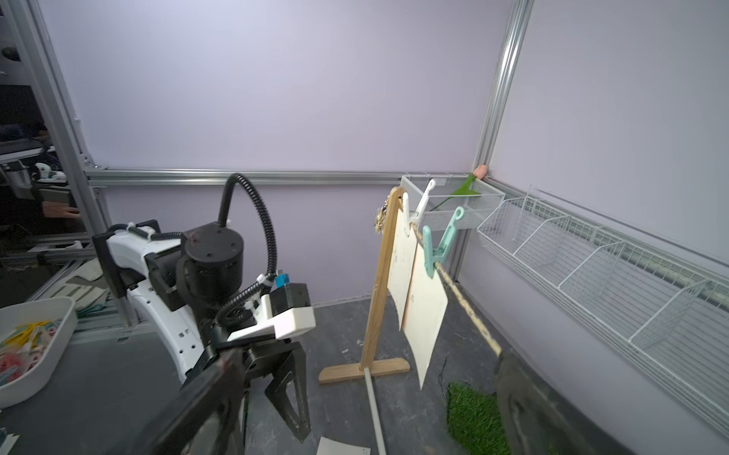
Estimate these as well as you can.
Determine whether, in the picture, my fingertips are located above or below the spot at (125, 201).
Below

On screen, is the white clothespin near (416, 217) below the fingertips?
No

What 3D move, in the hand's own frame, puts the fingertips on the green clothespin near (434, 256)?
Right 7.0 cm / down 6.5 cm / forward 16.5 cm

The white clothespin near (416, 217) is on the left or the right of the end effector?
Right

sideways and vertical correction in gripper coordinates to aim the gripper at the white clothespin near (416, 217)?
Right 6.4 cm / down 6.1 cm

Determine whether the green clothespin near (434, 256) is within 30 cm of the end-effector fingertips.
Yes

